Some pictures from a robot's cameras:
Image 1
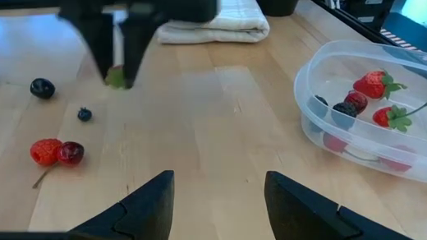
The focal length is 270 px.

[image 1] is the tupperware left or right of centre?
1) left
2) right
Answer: 2) right
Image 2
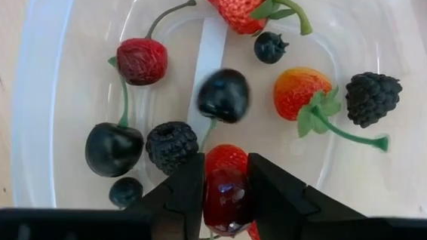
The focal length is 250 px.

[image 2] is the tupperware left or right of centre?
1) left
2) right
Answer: 1) left
